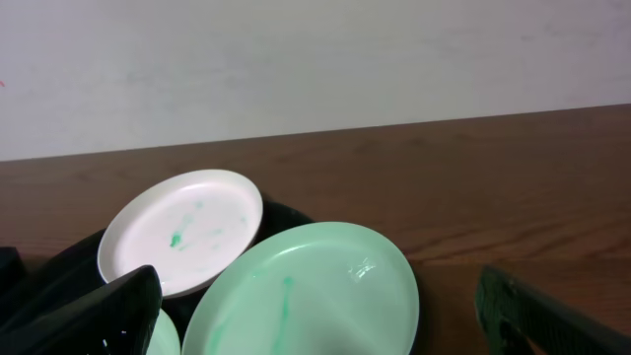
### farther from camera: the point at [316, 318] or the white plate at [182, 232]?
white plate at [182, 232]

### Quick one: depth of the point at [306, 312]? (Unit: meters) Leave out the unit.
0.260

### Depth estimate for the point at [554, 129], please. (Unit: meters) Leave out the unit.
0.495

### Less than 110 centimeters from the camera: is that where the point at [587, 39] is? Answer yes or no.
yes

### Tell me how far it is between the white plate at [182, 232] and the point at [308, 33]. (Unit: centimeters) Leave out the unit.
37.0

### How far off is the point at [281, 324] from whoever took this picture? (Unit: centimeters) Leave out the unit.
25.6

